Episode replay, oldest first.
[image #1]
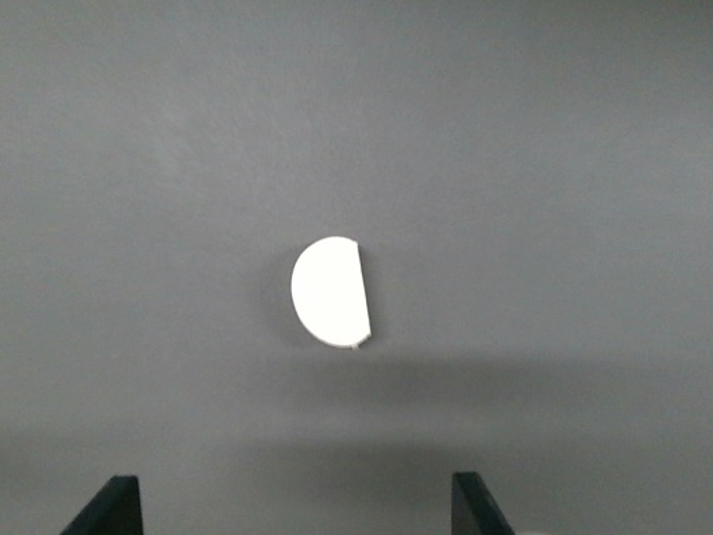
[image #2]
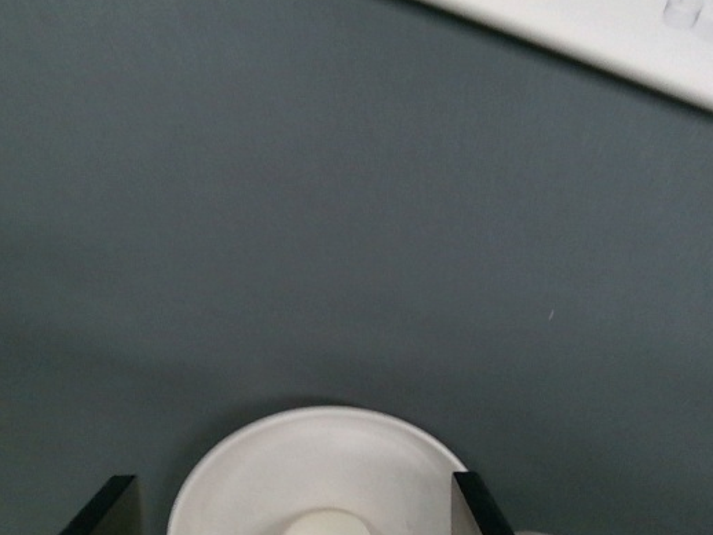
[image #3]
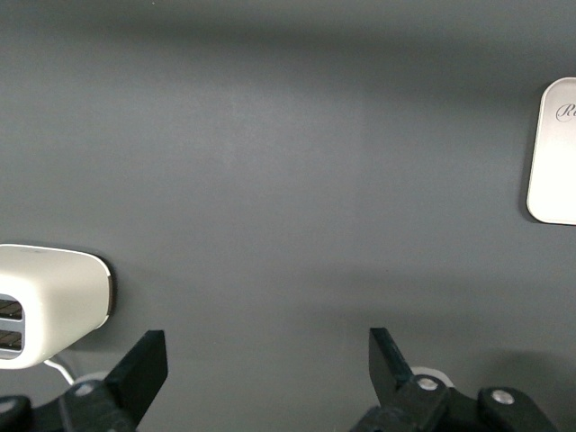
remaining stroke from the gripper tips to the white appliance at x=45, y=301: 28 cm
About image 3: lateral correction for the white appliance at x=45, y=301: left
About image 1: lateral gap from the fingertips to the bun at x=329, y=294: 1 cm to the right
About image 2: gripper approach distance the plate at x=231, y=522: 17 cm
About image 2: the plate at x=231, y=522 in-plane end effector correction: 5 cm to the left, 9 cm down
